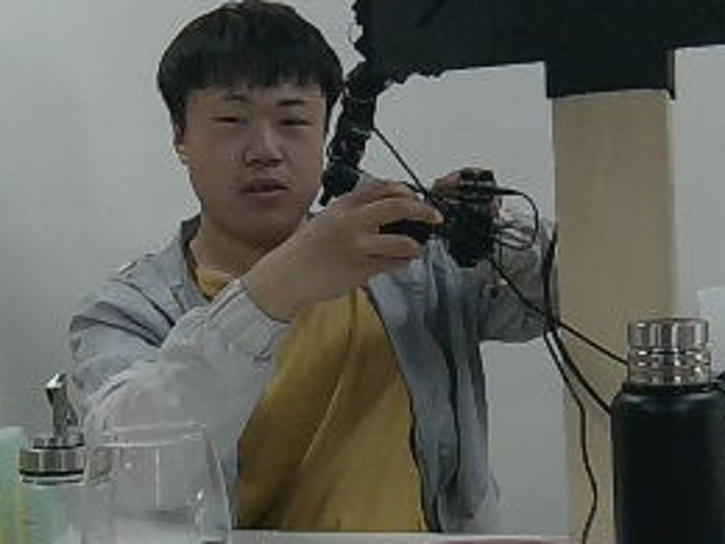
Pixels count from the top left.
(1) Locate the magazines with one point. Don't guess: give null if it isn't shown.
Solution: null
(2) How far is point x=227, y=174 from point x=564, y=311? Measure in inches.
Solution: 16 inches
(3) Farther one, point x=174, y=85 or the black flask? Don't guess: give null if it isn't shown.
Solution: Point x=174, y=85
